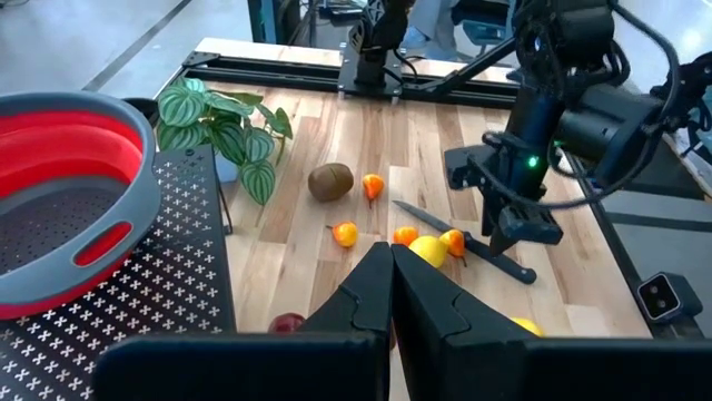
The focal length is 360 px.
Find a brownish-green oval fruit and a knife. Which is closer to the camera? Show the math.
Brownish-green oval fruit: pixel (329, 177), depth ~ 50.7 cm
Knife: pixel (525, 274), depth ~ 45.5 cm
Depths: 45.5 < 50.7
Closer: knife
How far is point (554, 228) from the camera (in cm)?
35.5
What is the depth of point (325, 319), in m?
0.064
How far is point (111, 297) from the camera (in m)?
0.268
